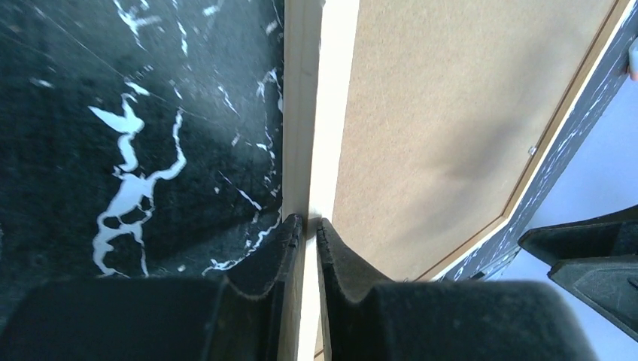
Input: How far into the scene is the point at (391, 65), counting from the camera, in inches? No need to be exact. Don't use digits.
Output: Six inches
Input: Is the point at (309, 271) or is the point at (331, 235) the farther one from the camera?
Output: The point at (309, 271)
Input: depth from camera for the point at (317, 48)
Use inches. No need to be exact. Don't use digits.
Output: Four inches
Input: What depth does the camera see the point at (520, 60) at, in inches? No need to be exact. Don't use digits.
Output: Nine inches
